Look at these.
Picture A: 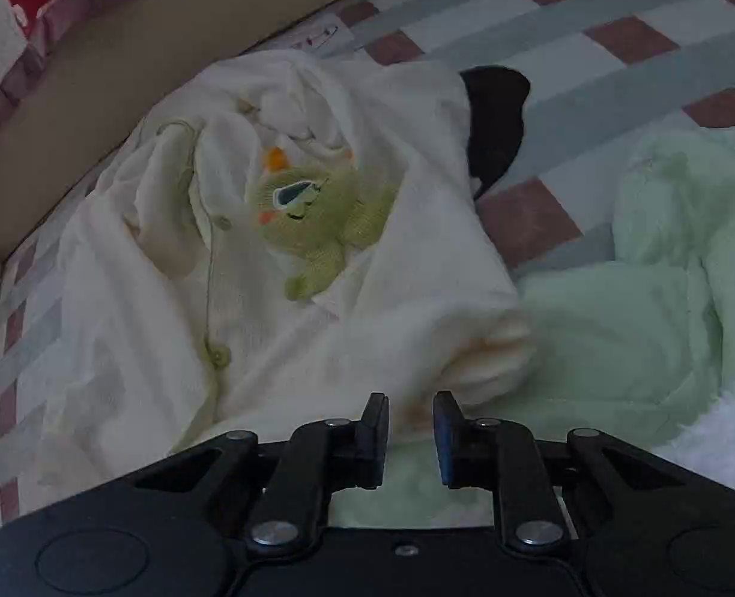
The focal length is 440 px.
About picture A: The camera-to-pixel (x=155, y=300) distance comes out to 12.3 inches.
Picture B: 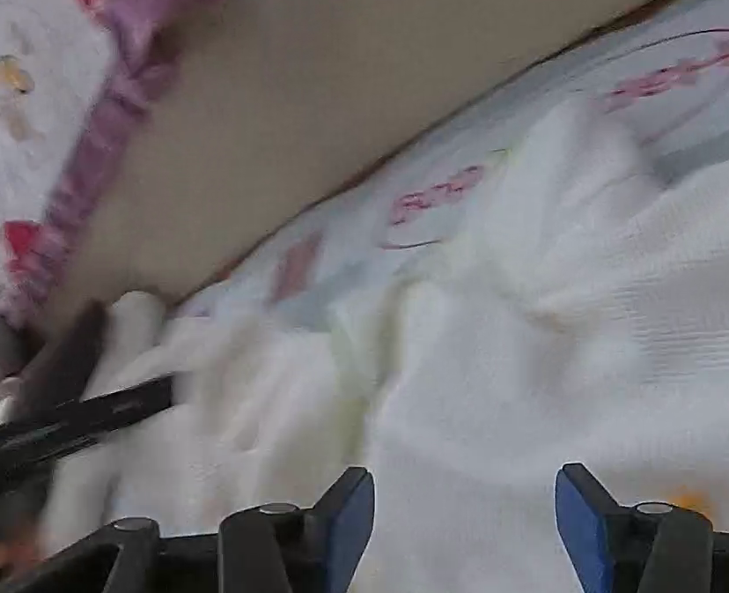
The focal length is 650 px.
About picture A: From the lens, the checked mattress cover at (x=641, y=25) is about 11.4 inches away.
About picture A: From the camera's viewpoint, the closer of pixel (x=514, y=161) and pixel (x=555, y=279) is pixel (x=555, y=279).
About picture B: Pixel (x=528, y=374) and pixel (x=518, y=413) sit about 0.5 inches from each other.
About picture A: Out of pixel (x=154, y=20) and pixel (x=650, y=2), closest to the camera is pixel (x=650, y=2).
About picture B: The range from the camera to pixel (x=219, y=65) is 18.0 inches.
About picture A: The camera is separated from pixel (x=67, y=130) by 19.9 inches.
